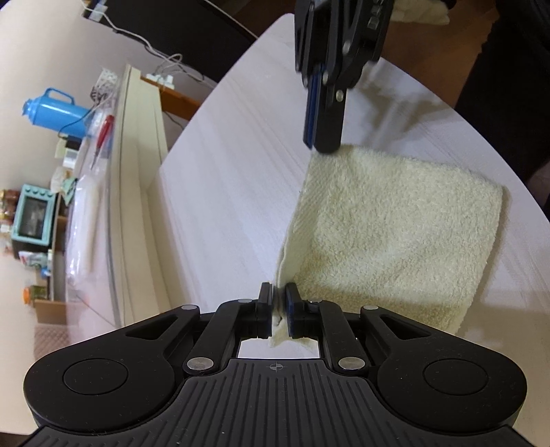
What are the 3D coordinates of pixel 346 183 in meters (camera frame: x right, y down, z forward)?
(0.048, -0.030, 0.168)

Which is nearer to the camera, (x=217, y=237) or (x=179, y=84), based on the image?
(x=217, y=237)

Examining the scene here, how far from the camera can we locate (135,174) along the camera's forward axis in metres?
0.418

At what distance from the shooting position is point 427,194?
5.47 inches

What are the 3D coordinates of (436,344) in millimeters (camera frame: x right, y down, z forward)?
(48, 35, 59)

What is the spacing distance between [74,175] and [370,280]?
1.075 m

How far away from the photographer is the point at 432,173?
0.141 meters

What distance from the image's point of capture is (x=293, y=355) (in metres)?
0.186

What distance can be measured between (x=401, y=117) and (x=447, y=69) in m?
0.998

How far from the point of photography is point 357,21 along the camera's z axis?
7.9 cm

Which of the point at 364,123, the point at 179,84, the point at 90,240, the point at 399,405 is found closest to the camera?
the point at 399,405

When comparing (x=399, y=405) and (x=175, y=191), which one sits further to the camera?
(x=175, y=191)

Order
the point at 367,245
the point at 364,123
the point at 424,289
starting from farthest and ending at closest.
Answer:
the point at 364,123, the point at 367,245, the point at 424,289

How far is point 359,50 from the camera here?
89 millimetres

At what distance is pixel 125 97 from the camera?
53.4 centimetres

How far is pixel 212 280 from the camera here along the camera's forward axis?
0.271 meters

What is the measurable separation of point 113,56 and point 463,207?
117.3 cm

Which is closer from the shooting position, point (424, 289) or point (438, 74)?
point (424, 289)

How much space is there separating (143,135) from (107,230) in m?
0.312

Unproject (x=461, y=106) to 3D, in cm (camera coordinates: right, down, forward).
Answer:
(24.6, -16.0, 24.7)

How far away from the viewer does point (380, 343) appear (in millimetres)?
68

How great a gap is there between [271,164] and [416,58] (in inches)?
42.24

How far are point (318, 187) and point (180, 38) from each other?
1.018 m
